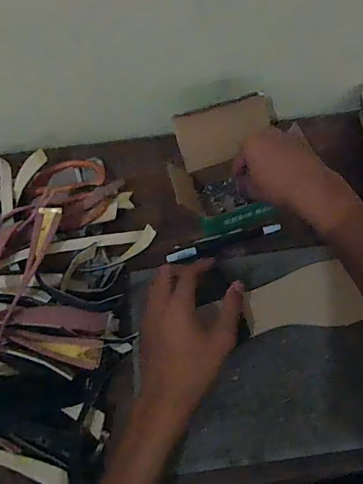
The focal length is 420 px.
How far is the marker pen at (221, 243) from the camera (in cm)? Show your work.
Edge pixels: (165, 257), (280, 229)
Physical size across the line of sight: about 14.7 cm
Size in pixels = sqrt((280 - 165)^2 + (257 - 229)^2) = 118 px
Distance = focal length * physical size / size in pixels = 420 * 14.7 / 118 = 52.3 cm
